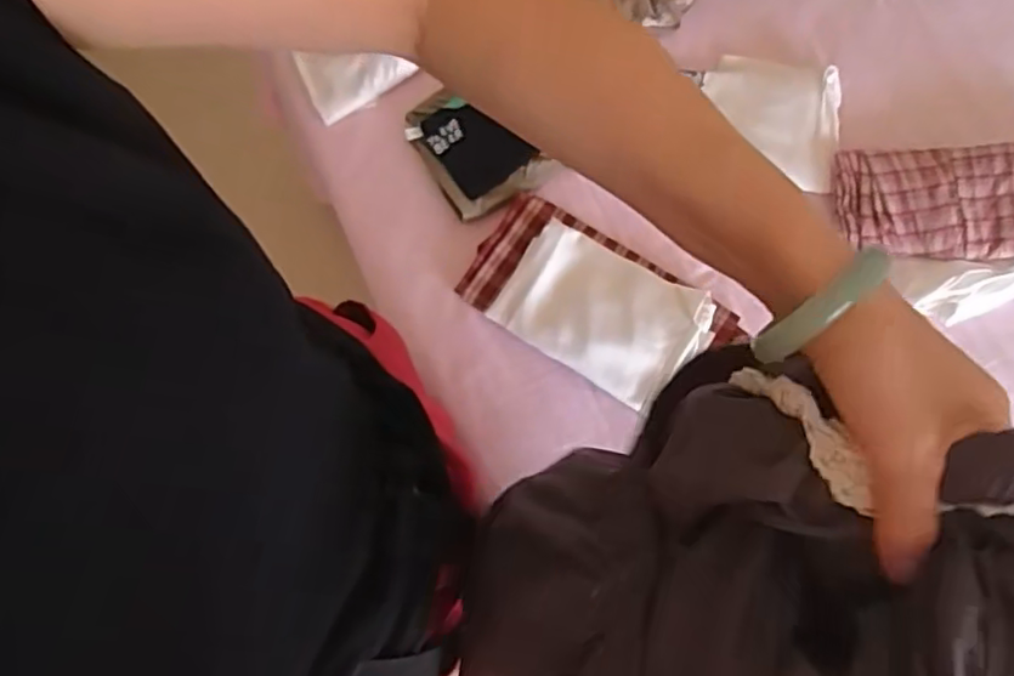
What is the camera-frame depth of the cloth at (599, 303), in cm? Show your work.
Edges: (525, 248), (698, 353)
Actual size across the line of sight: about 25.2 cm
Size in the image = sqrt((698 - 525)^2 + (353 - 248)^2) = 202 px
Focal length: about 740 px
Distance from the camera = focal length * actual size / size in the image = 740 * 25.2 / 202 = 92.3 cm
